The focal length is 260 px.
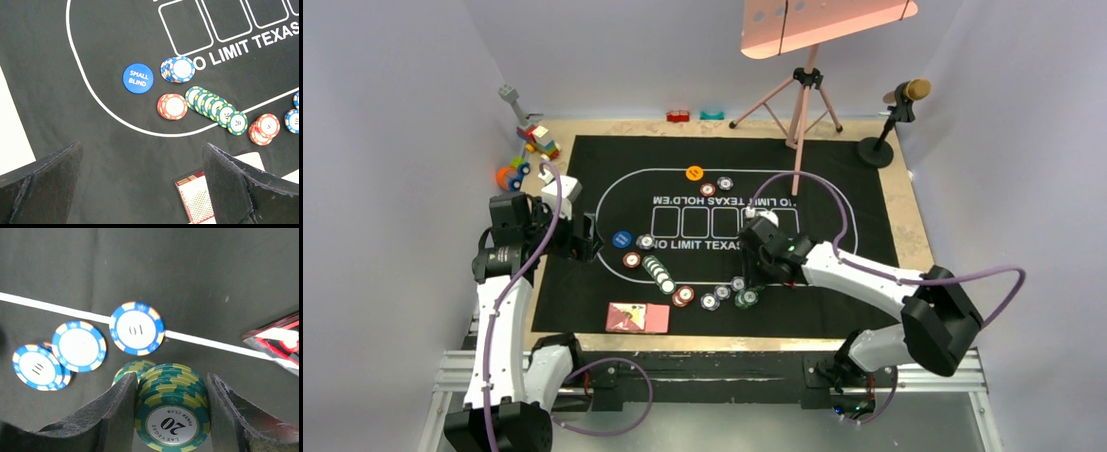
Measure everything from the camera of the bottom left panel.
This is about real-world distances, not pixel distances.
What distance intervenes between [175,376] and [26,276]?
0.432ft

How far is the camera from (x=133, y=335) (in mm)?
188

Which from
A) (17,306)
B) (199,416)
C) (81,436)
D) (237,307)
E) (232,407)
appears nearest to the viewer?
(81,436)

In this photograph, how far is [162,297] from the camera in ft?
0.577

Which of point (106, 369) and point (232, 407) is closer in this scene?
point (232, 407)

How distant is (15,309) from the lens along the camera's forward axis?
0.665ft

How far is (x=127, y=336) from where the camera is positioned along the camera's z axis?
189 millimetres

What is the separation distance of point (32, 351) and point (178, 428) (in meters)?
0.133

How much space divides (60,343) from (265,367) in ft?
0.503

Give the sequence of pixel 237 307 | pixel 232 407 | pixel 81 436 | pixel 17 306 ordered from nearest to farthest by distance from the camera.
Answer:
1. pixel 81 436
2. pixel 232 407
3. pixel 237 307
4. pixel 17 306

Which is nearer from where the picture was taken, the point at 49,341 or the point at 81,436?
the point at 81,436

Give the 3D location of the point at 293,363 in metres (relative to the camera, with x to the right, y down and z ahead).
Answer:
(0.100, 0.017, 0.168)

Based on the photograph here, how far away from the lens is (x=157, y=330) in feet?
0.599

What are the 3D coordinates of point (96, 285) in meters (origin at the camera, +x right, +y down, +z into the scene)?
(-0.036, -0.037, 0.182)

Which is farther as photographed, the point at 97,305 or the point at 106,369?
the point at 106,369

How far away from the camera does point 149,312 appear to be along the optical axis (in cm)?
17.9

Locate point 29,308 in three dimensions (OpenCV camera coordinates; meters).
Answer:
(-0.088, -0.024, 0.199)

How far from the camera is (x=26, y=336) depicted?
0.210 metres

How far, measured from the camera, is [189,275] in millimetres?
167

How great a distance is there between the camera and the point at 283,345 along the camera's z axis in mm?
165

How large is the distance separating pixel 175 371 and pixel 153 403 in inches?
0.86

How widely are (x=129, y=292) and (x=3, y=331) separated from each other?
10.9 cm

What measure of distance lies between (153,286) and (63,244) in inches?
2.57
